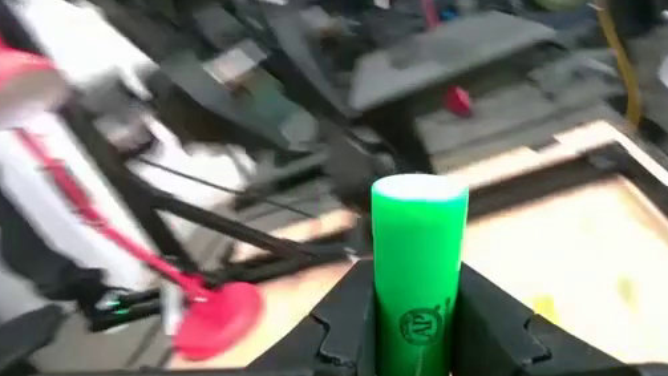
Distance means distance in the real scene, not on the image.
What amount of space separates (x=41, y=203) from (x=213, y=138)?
240.0 centimetres

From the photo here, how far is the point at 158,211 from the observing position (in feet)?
2.42

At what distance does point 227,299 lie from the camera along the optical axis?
71.5 cm

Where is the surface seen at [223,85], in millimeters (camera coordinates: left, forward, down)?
(65, 262, -60)

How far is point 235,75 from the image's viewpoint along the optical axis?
0.27 meters

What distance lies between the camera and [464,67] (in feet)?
3.06

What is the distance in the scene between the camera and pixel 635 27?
2.34m

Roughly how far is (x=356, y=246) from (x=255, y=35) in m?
0.46

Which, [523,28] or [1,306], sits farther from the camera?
[1,306]

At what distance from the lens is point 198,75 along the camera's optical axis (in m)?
0.26

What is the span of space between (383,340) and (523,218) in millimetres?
576

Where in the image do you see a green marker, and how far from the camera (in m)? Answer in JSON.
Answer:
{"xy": [417, 275], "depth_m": 0.076}

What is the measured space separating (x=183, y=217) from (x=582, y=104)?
2957mm

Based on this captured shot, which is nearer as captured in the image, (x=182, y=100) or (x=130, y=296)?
(x=182, y=100)

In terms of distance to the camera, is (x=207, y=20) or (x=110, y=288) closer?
(x=207, y=20)

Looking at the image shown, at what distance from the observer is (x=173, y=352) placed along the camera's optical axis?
0.70 metres

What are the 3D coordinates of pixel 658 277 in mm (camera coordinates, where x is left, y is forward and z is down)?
(-335, 412, 92)

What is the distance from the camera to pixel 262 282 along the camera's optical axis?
30.11 inches
